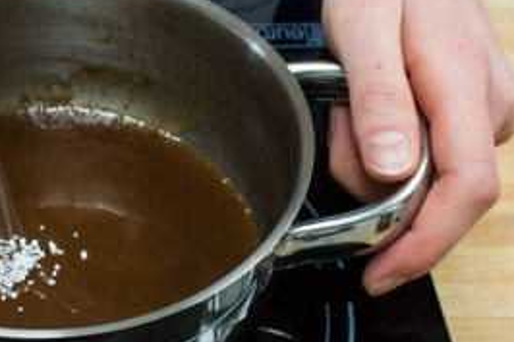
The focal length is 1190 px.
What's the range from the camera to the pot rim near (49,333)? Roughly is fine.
0.39 metres
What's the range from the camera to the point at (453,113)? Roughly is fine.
0.48 metres
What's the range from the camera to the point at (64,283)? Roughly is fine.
0.51 metres
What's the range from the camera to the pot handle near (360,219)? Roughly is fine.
0.43 metres
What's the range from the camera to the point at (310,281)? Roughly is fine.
0.51 metres
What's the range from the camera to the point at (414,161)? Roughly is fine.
0.45 metres
